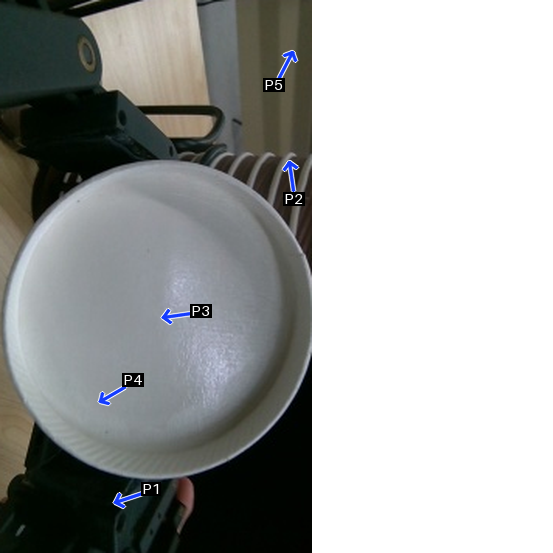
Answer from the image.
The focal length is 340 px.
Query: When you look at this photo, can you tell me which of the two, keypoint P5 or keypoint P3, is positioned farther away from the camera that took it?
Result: keypoint P5
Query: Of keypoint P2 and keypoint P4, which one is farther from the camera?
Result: keypoint P2
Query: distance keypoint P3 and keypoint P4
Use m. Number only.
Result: 0.023
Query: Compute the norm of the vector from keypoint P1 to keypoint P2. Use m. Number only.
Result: 0.181
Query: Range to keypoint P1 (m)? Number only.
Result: 0.073
